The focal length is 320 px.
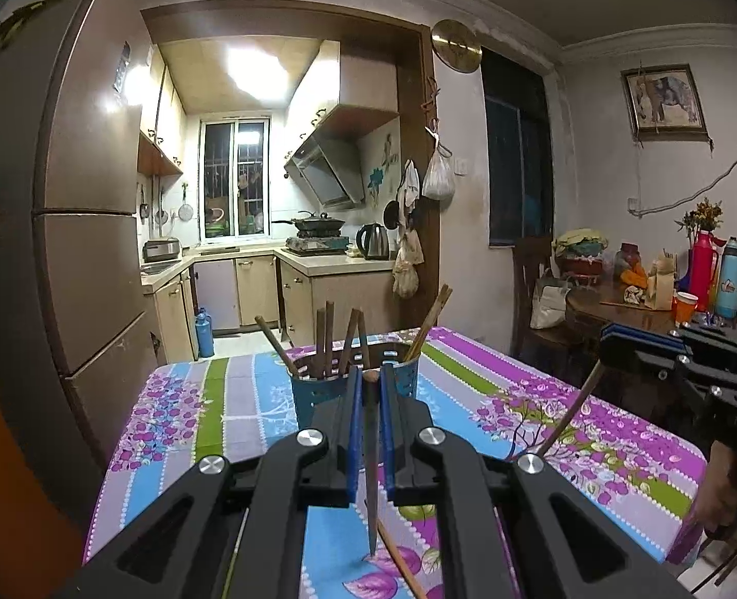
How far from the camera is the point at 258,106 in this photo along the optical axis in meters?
2.754

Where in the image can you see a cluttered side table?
(653,300)

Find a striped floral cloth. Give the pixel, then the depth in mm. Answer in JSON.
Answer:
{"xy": [550, 413], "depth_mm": 415}

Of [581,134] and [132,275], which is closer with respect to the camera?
[132,275]

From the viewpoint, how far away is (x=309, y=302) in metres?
1.679

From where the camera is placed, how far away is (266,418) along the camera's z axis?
17.78 inches

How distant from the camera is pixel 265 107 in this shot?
9.187 ft

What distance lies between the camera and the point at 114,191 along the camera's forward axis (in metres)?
0.664

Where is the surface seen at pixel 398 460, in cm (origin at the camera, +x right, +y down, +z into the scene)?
(0.7, 4.0, 7.1)

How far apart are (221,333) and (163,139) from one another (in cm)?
185.1

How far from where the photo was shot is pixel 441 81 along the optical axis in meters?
1.319

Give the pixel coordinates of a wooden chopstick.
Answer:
[371,480]

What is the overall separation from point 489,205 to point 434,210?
1.253 feet

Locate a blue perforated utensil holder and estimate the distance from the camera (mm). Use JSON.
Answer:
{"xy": [320, 392], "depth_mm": 306}

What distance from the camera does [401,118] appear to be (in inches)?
60.80

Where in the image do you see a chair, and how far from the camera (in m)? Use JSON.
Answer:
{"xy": [530, 274], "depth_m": 1.780}

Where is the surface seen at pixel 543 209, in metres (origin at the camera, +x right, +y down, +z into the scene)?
(1.266, -0.653, 1.973)

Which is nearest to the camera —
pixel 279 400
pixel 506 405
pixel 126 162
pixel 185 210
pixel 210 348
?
pixel 506 405

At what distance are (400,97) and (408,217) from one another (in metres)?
0.730

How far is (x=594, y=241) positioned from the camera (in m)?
1.702

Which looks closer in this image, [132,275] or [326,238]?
[132,275]

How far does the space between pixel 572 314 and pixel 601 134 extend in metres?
1.670
